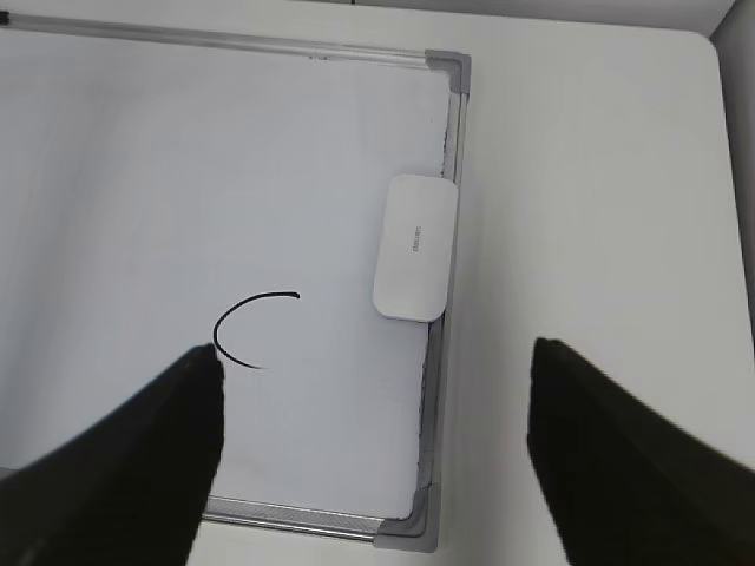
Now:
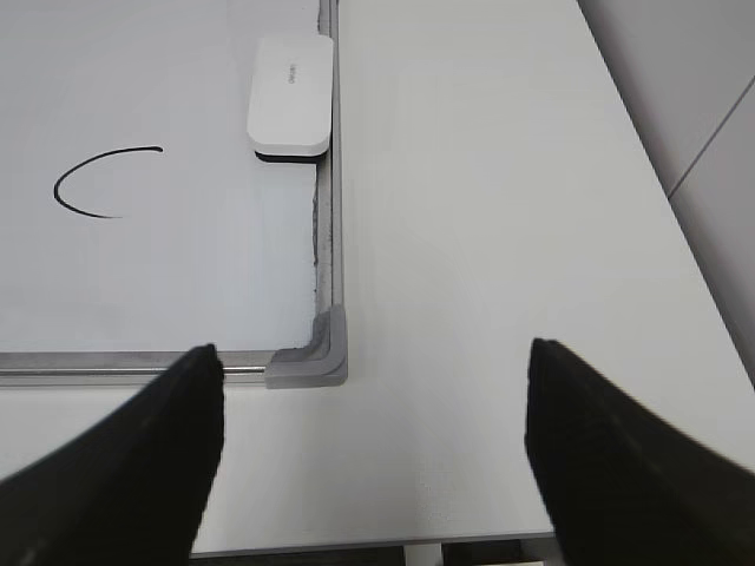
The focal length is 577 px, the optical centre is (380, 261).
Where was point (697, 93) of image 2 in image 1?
out of view
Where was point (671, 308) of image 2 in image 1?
hidden
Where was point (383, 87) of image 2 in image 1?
[499, 228]
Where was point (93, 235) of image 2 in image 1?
[246, 384]
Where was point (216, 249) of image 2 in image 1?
[340, 409]
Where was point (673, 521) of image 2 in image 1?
on the gripper
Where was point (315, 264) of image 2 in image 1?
[420, 436]
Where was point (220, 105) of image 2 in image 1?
[348, 246]
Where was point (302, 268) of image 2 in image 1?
[408, 436]
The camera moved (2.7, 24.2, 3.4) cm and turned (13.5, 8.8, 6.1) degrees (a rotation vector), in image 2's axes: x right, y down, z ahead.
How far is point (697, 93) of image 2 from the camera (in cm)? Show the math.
Match in image 1: out of view, so can't triangulate
Estimated depth ~ 43.9 cm
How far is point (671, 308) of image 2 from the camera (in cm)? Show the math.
Match in image 1: hidden, so can't triangulate
Estimated depth ~ 39.4 cm
